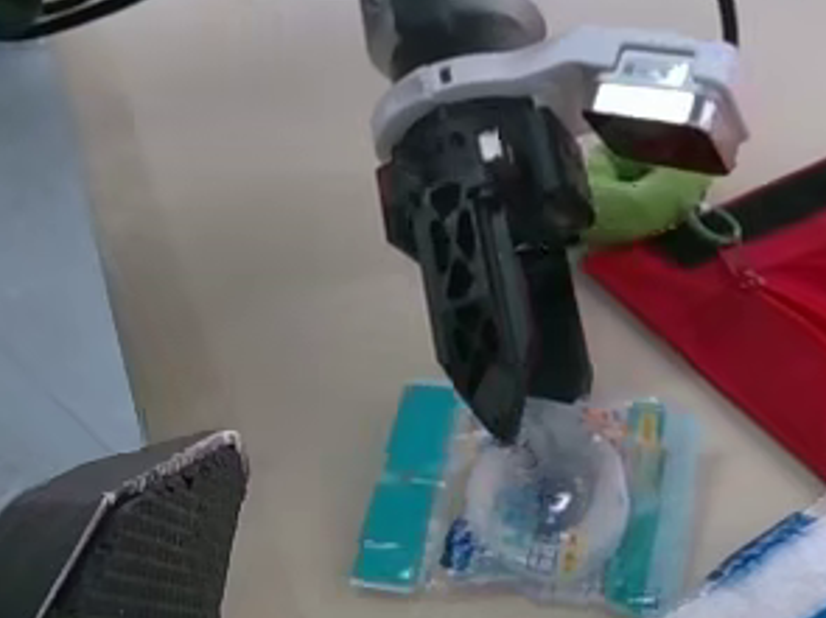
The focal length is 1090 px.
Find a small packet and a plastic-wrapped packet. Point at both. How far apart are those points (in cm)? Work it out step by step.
Small packet: pixel (575, 513), depth ~ 33.8 cm
Plastic-wrapped packet: pixel (813, 591), depth ~ 29.5 cm
Gap across the image ~ 6.4 cm
Depth gap = 33.8 - 29.5 = 4.3 cm
Distance = sqrt(gap across the image**2 + depth gap**2) = sqrt(6.4**2 + 4.3**2) = 7.7 cm
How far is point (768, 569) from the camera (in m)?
0.299
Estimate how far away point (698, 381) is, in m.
0.378
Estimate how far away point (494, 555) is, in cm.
32.9
